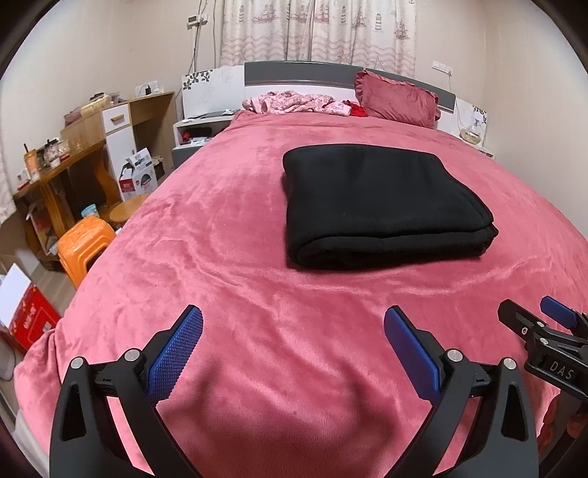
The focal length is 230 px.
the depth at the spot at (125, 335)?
166 mm.
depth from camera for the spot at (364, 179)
283 mm.
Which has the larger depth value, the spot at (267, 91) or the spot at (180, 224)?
The spot at (267, 91).
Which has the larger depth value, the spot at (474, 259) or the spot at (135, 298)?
The spot at (474, 259).
